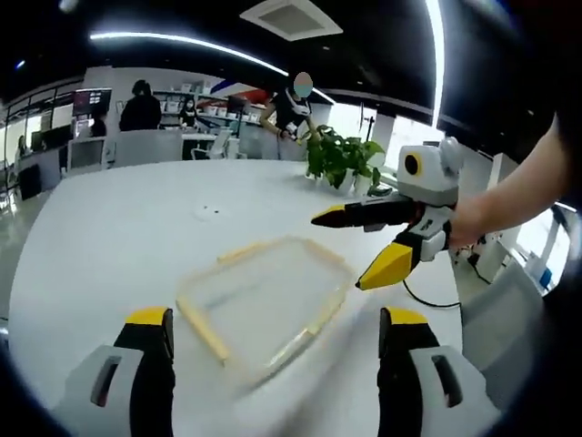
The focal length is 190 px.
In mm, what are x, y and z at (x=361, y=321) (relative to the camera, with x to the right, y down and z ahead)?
(106, 140, 225)

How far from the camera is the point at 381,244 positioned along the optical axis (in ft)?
1.508

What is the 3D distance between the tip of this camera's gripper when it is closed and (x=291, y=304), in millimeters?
128

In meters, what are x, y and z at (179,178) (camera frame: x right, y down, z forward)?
(-0.366, -0.145, 0.589)

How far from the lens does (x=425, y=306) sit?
26.2 cm

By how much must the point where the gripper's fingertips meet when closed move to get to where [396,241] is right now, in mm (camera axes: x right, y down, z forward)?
(94, -33, 13)

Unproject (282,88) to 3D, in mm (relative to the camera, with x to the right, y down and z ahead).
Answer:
(-22, -1141, 1391)

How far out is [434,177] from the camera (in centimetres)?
15.4

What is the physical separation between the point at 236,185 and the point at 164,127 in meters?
4.887

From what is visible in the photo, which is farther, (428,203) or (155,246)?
(155,246)

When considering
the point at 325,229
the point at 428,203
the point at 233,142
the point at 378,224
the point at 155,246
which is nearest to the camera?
the point at 428,203

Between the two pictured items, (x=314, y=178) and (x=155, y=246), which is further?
(x=314, y=178)

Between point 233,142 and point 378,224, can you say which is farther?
point 233,142

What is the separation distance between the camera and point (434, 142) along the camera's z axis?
7.511 feet

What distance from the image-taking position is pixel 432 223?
143 mm

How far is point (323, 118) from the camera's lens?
18.442 feet

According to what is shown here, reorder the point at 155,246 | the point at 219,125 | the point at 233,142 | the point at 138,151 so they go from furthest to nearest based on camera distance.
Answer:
1. the point at 219,125
2. the point at 233,142
3. the point at 138,151
4. the point at 155,246

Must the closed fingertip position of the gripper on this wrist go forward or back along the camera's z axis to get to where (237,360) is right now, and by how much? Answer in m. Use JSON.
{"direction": "forward", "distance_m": 0.026}

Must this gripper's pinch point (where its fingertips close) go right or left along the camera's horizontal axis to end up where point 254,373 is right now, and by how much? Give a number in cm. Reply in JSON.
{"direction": "left", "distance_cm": 2.7}

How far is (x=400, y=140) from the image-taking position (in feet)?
15.298

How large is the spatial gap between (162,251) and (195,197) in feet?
0.810

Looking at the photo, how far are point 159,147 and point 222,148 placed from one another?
1.978 metres

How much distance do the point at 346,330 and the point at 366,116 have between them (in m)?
2.497

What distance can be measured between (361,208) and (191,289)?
0.802 ft

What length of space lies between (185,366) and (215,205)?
387mm

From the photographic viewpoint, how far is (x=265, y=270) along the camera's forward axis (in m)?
0.289

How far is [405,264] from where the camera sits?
12.3cm
